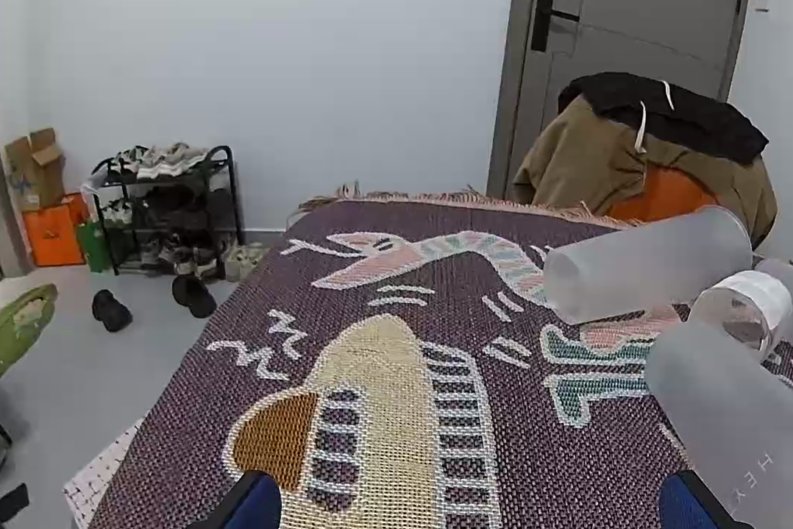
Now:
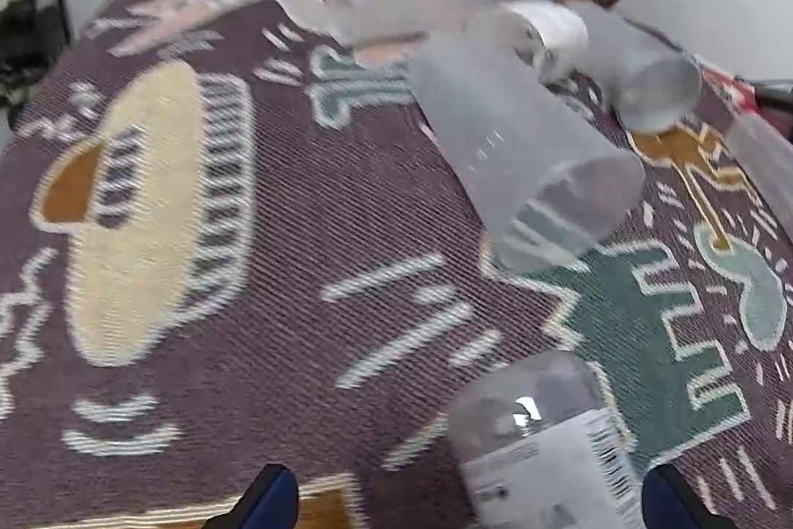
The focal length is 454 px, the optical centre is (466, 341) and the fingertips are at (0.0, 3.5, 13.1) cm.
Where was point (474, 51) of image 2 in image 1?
[726, 358]
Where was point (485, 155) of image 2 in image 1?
[755, 480]
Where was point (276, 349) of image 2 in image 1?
out of view
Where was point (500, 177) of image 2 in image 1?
[773, 507]
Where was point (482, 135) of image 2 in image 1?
[749, 457]
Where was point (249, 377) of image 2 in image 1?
out of view
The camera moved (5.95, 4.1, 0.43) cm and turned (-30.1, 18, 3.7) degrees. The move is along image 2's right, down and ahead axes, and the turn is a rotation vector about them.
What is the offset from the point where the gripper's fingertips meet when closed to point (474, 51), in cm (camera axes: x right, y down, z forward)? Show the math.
Match in image 1: (726, 358)
Lens distortion: too large to triangulate
Depth by eye ≈ 22.6 cm
Right of the camera ≈ 0.4 cm
Down from the camera ≈ -17.0 cm
From the fingertips = (right, down, depth) - fingertips = (0.4, -17.0, 22.6) - (0.0, 3.5, 13.1) = (0.4, -20.5, 9.5) cm
Between the fingers? no
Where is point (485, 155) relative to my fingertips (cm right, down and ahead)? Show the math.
Match in image 1: (755, 480)
Lens distortion: too large to triangulate
Depth by eye ≈ 19.4 cm
Right of the camera ≈ 0.8 cm
Down from the camera ≈ -8.4 cm
From the fingertips = (right, down, depth) - fingertips = (0.8, -8.4, 19.4) - (0.0, 3.5, 13.1) = (0.8, -11.9, 6.3) cm
Between the fingers? no
